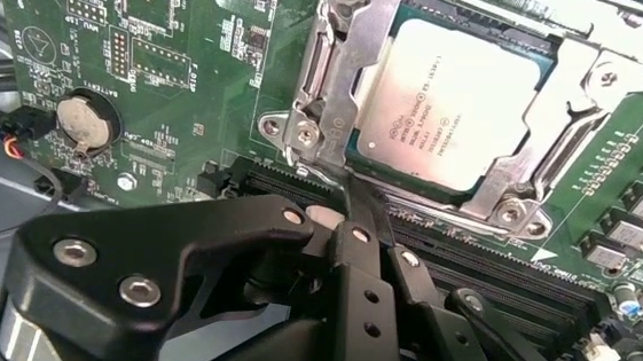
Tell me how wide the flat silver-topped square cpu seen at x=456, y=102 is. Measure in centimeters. 4.5
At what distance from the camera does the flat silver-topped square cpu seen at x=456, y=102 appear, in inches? 4.9
